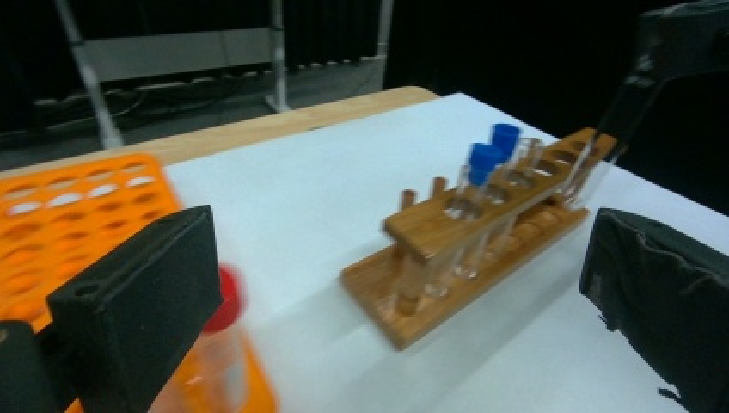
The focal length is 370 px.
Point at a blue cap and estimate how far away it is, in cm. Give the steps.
Pixel: (487, 155)
Edges: (486, 145), (486, 179)
Apparent size = 179 - 145 = 34 px
Real size ~ 1.8 cm
Depth = focal length * real size / apparent size = 370 * 1.8 / 34 = 19.6 cm
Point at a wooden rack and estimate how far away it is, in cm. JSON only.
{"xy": [387, 279], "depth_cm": 26.0}
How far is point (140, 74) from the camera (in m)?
1.485
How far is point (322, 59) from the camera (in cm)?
235.4
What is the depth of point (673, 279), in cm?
6.4
